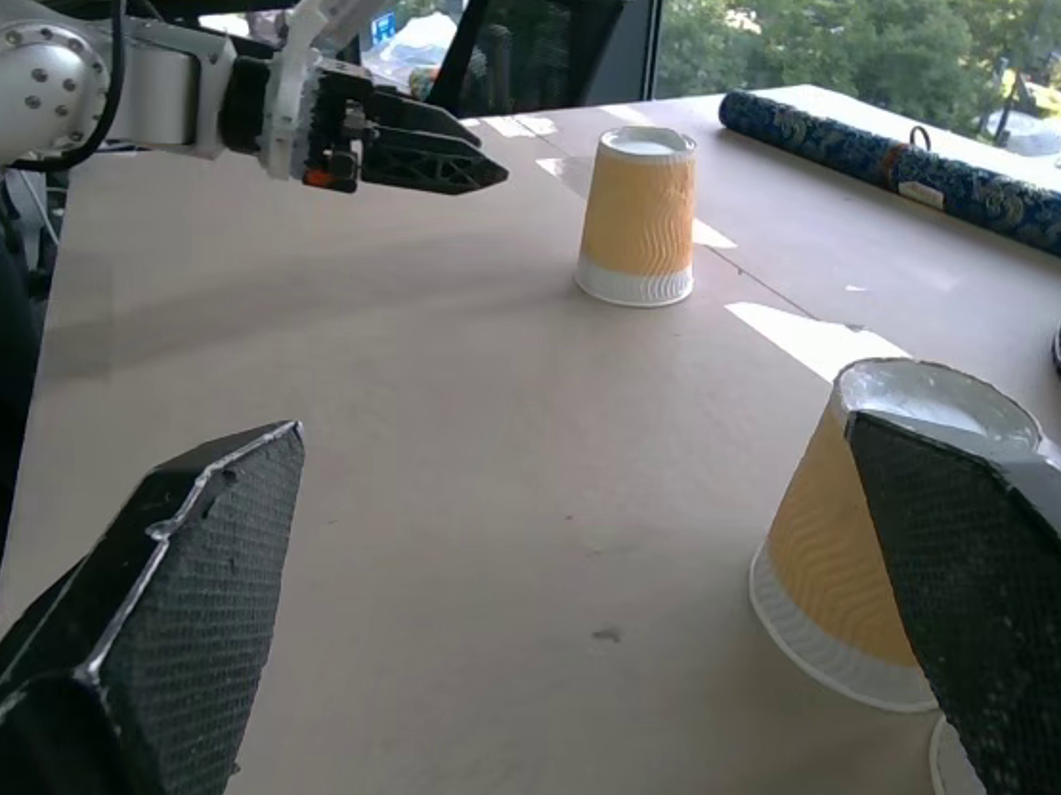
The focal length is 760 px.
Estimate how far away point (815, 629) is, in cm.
23.3
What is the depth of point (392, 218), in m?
0.518
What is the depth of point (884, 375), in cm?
22.6
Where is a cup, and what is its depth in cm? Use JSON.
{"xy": [635, 262], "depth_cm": 41.8}
